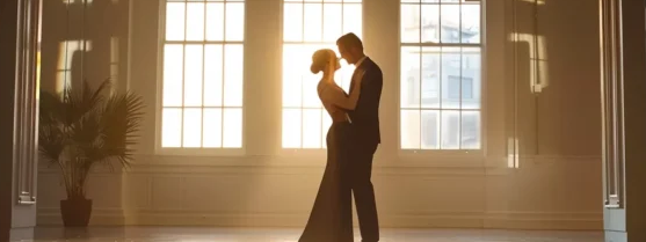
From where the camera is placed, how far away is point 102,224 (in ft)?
41.0

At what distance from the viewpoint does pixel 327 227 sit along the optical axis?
5456mm

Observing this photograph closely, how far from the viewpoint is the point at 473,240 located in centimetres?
862

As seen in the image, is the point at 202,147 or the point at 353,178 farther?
the point at 202,147

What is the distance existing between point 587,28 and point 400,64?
2573mm

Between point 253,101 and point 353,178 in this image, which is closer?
point 353,178

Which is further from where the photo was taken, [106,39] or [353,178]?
[106,39]

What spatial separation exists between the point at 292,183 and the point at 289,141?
610 millimetres

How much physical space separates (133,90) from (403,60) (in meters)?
3.70

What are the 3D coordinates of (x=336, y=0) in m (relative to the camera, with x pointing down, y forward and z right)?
(-1.68, 13.07, 0.19)

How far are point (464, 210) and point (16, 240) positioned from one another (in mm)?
6632

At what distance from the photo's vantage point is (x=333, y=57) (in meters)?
5.65

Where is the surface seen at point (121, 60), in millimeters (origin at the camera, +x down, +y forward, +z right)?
(-818, 12775, -2735)

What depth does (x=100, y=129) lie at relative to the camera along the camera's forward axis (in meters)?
11.7

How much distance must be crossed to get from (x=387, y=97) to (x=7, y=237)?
6.38 metres

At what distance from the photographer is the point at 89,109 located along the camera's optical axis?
11.8 metres

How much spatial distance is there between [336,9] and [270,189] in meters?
2.65

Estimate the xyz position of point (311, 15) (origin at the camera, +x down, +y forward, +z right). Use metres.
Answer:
(-1.47, 13.08, -0.16)

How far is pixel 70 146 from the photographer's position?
11817 millimetres

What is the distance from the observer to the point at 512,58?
12668mm

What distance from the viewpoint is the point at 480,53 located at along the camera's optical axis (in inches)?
510
